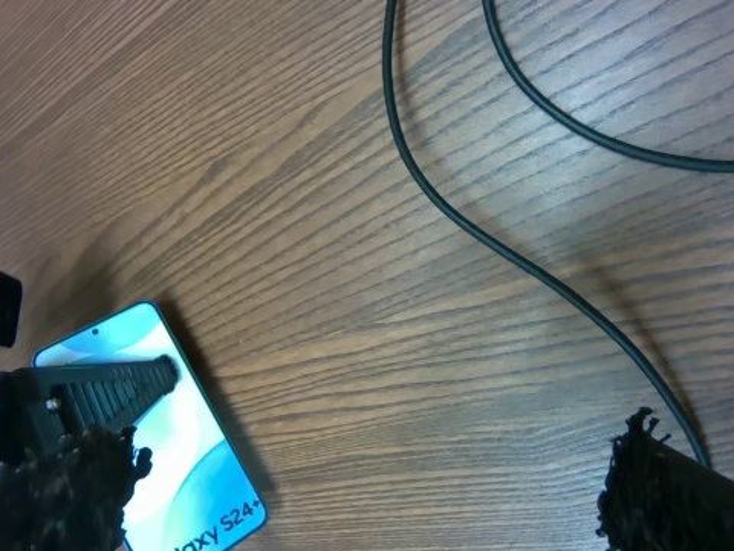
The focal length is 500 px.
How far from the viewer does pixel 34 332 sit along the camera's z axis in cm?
40.1

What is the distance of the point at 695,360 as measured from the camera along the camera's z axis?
0.686 ft

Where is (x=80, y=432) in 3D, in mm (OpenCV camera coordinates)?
(-160, 88, 279)

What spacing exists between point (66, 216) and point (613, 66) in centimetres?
36.1

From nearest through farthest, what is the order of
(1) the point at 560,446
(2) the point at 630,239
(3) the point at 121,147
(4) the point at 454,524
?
(2) the point at 630,239, (1) the point at 560,446, (4) the point at 454,524, (3) the point at 121,147

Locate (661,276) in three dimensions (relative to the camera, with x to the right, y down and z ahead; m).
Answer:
(0.126, 0.000, 0.209)

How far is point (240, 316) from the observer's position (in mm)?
309

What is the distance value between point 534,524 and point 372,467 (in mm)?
91

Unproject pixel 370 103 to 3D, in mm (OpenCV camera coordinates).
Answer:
(2, -87, 251)

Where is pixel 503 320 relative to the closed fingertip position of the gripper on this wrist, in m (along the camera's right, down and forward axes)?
(0.065, -0.012, 0.146)

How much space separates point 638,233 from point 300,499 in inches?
9.71

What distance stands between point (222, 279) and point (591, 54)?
0.761 feet

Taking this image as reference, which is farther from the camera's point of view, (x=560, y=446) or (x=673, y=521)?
(x=560, y=446)

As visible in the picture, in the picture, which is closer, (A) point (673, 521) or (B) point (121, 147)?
(A) point (673, 521)

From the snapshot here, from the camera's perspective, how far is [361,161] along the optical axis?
10.18 inches

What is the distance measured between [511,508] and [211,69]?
0.293 m

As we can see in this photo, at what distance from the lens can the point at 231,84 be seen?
0.284m

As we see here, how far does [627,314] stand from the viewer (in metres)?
0.217

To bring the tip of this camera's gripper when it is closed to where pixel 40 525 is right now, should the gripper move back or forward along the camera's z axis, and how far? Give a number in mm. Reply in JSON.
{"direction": "back", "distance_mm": 24}

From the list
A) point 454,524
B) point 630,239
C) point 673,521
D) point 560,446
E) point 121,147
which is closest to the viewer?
point 673,521

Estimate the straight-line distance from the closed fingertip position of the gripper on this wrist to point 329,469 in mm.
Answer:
222

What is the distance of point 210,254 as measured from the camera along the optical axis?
311 millimetres

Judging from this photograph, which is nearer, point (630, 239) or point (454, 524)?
point (630, 239)

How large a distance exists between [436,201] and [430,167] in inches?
0.74

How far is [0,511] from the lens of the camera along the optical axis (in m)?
0.064

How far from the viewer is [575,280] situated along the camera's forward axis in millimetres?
224

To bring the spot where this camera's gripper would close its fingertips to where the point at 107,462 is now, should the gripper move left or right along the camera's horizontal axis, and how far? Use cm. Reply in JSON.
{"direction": "left", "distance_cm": 4.7}
